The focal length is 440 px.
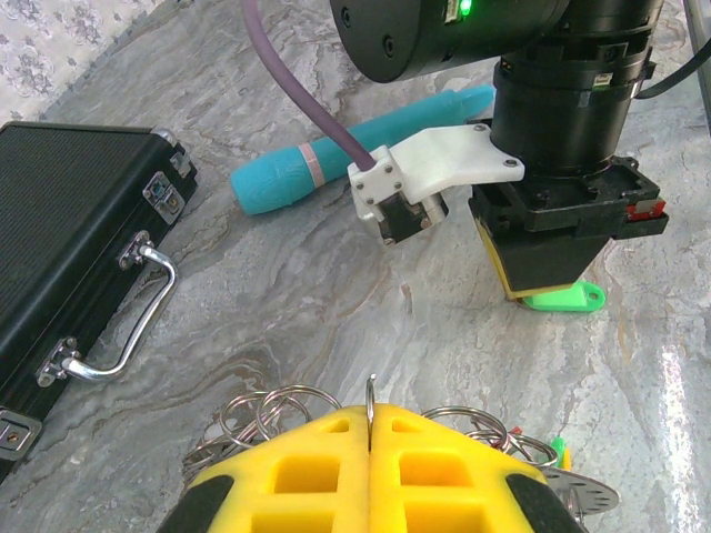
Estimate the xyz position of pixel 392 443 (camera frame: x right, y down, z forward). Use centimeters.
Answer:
(0.5, 2.9, 7.3)

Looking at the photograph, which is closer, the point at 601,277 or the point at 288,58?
the point at 601,277

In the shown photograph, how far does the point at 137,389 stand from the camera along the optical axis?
30.1 centimetres

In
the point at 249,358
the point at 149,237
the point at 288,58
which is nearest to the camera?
the point at 249,358

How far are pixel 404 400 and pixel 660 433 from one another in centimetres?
13.5

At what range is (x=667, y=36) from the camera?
1.309 feet

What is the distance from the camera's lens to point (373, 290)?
0.31 metres

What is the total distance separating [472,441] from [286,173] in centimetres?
29.6

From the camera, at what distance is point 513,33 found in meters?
0.14

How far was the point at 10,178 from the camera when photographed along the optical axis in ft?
1.20

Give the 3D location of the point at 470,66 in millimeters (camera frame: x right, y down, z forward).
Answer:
(109, -201, 432)

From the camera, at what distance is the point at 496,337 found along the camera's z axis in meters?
0.27

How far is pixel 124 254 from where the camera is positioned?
33.1 cm

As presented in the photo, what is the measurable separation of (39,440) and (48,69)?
1.663 ft

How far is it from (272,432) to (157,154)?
23.8 cm

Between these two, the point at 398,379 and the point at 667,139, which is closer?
the point at 398,379

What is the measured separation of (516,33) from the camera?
137mm

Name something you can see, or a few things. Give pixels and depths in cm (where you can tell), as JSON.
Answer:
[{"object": "teal cylinder", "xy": [387, 124], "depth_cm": 35.6}, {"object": "keyring", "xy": [272, 409]}, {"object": "green key", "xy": [564, 298], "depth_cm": 26.4}, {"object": "black case", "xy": [67, 211], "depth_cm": 32.5}]
